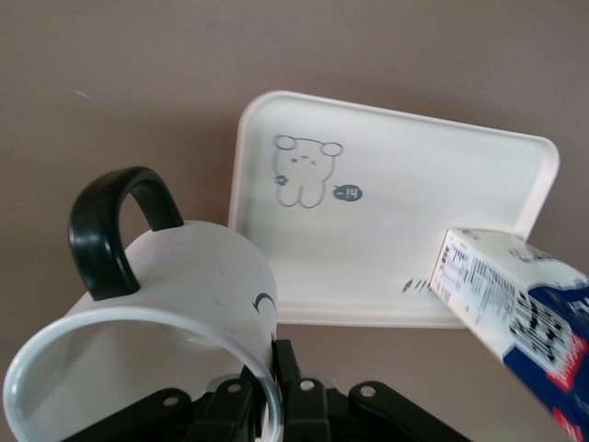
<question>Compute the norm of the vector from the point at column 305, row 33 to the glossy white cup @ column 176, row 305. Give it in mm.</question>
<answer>237</answer>
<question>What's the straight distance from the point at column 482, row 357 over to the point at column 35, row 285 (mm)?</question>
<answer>500</answer>
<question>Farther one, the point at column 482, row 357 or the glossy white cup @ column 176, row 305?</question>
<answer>point at column 482, row 357</answer>
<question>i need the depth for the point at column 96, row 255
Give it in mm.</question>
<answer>104</answer>
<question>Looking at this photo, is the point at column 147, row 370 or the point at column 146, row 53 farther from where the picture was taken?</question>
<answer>point at column 146, row 53</answer>
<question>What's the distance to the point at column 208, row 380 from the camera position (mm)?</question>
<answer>201</answer>
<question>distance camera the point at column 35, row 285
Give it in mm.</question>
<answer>313</answer>
